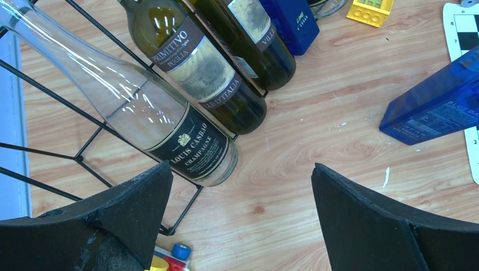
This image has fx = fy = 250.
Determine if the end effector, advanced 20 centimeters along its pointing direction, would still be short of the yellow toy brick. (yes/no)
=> yes
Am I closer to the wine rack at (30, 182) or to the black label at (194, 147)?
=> the black label
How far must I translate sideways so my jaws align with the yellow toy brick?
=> right: 21.9 centimeters
